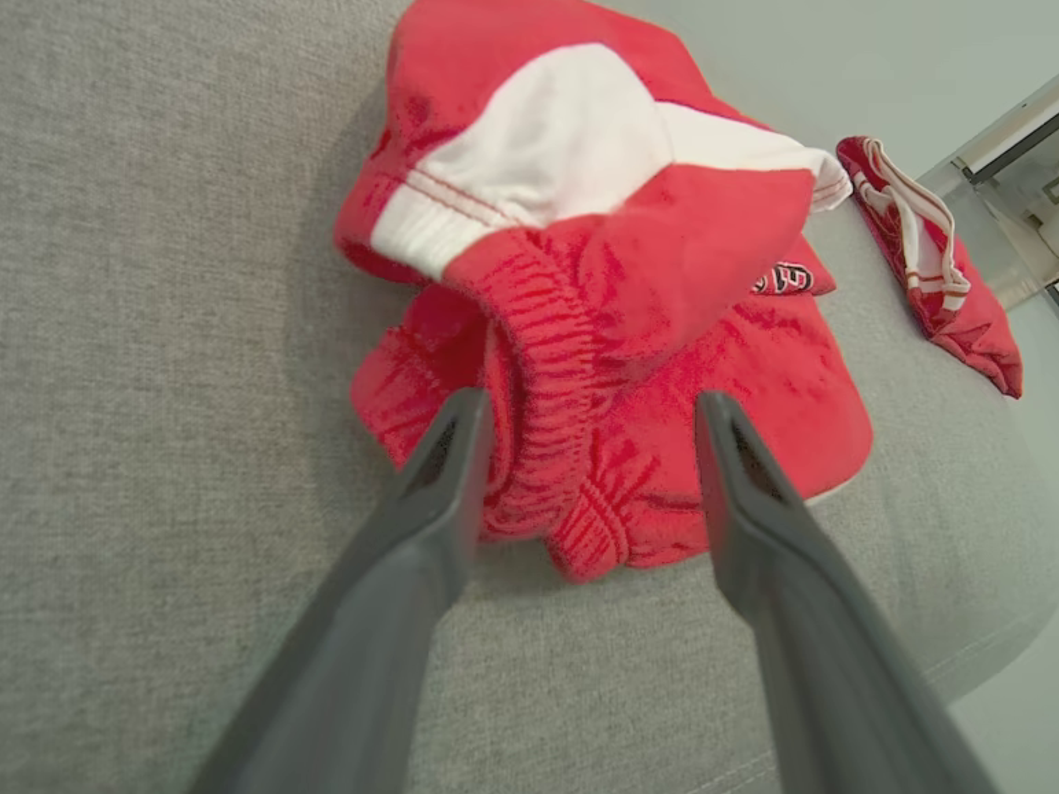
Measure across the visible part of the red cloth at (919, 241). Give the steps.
Physical span ≈ 24.3 cm
Edge pixels: (862, 138), (1005, 394)
Span in the image = √((1005 - 862)² + (394 - 138)²) = 293 px
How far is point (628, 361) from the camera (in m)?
0.139
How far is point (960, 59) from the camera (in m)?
0.994
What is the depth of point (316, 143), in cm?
17.8
